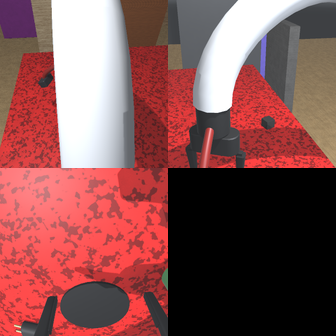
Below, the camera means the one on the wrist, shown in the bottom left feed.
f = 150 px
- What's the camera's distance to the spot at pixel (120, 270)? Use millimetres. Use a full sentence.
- The spot at pixel (120, 270) has a depth from the camera of 173 millimetres.
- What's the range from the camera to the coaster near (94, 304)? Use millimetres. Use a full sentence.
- The camera is separated from the coaster near (94, 304) by 195 millimetres.
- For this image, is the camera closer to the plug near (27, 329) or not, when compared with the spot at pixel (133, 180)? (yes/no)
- no
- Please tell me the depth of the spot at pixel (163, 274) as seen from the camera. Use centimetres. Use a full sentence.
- From the viewpoint of this photo, the spot at pixel (163, 274) is 17.2 centimetres away.
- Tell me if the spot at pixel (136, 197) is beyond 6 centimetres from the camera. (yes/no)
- yes
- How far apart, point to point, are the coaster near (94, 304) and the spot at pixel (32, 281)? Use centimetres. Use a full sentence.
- Measured point to point, the coaster near (94, 304) and the spot at pixel (32, 281) are 9.2 centimetres apart.
